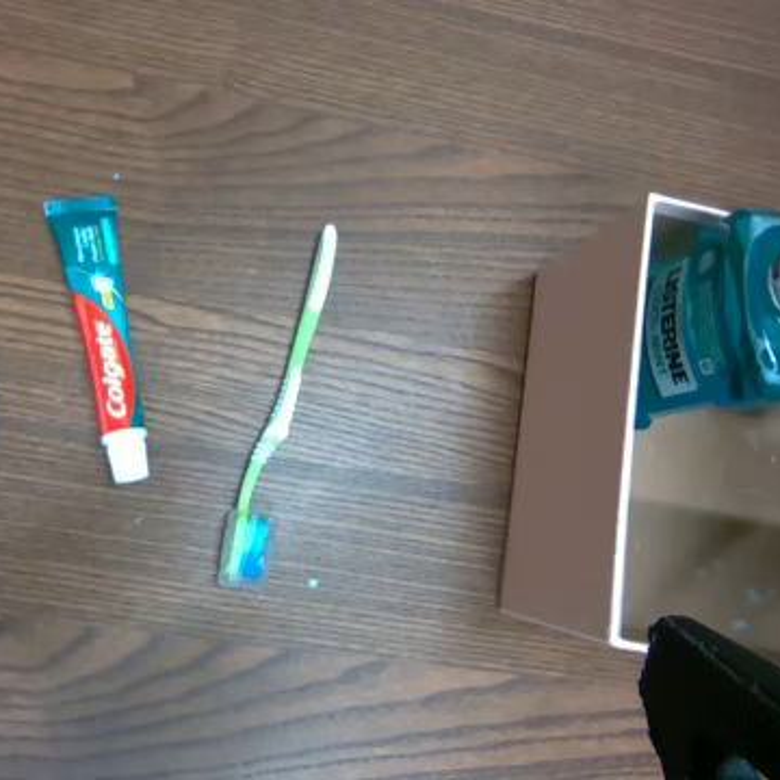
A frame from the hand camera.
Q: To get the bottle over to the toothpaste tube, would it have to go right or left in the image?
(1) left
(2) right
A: (1)
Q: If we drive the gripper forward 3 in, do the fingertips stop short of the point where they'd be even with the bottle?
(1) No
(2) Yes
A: (2)
